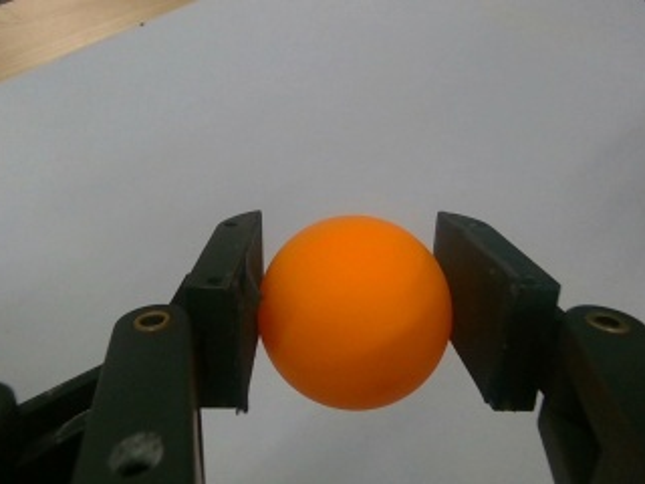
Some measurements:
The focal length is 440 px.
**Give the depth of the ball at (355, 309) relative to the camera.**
about 0.086 meters

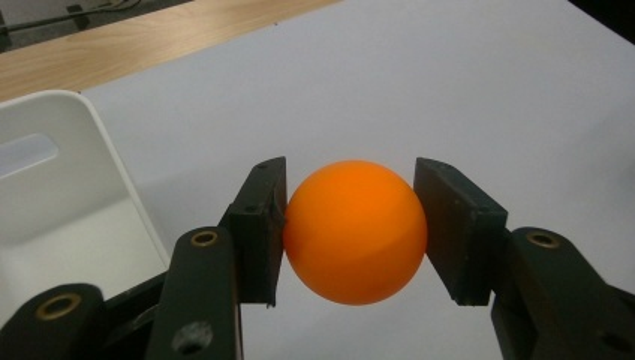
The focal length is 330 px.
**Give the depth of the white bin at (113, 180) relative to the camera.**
about 0.222 meters

